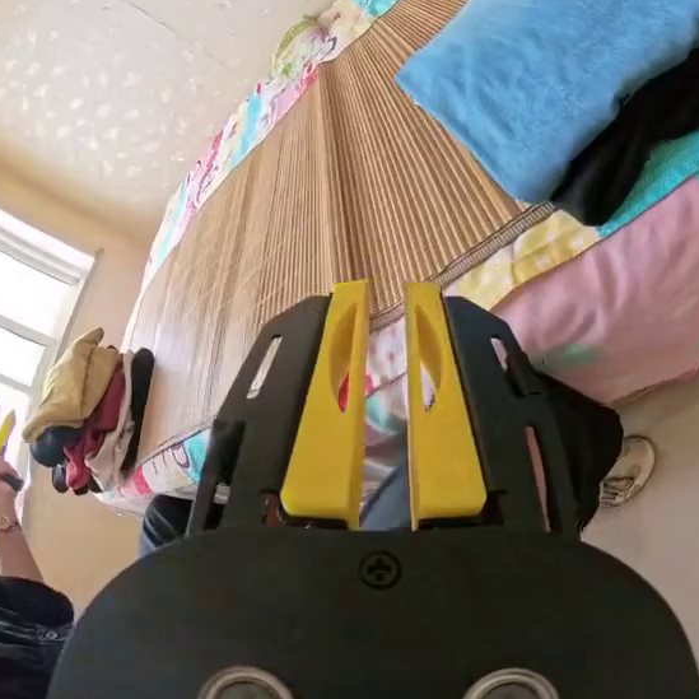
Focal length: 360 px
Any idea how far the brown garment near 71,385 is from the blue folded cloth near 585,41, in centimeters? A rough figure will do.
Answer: 103cm
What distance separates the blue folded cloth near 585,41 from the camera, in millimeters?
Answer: 138mm
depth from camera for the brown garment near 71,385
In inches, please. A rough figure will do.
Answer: 28in
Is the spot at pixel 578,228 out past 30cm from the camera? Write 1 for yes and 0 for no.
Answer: 0
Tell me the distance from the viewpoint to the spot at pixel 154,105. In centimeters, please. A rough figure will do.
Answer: 142cm
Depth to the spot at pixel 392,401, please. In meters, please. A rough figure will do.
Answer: 0.32m
